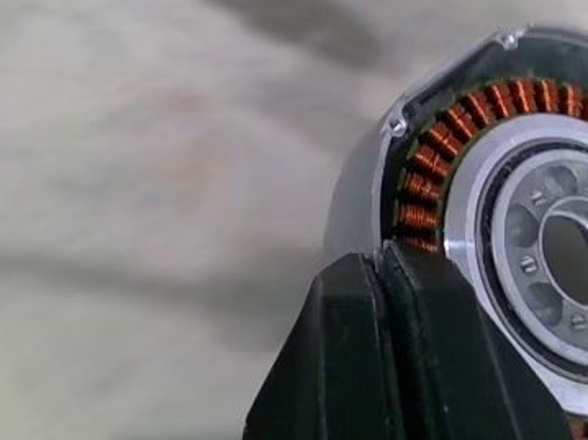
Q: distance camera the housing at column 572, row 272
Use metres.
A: ~0.124 metres
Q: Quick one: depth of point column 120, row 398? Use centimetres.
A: ~13.6 centimetres
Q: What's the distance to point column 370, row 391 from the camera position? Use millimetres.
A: ~64 millimetres
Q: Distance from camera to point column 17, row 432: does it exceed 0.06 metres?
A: yes
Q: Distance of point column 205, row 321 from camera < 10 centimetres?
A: no
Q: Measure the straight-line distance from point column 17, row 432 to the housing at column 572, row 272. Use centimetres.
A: ~11.4 centimetres
